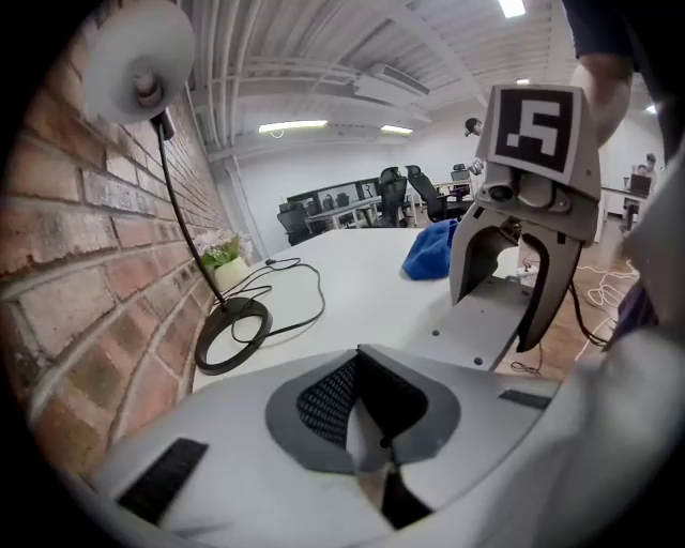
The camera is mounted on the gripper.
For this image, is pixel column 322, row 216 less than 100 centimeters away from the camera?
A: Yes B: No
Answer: B
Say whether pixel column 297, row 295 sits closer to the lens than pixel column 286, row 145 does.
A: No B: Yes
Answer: B
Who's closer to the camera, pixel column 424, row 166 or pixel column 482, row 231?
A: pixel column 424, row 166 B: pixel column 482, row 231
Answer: B
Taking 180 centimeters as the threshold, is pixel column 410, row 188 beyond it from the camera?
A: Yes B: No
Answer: A
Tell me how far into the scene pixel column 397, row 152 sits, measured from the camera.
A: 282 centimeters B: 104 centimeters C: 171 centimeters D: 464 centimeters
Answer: D
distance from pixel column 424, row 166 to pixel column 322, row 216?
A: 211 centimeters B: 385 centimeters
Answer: B
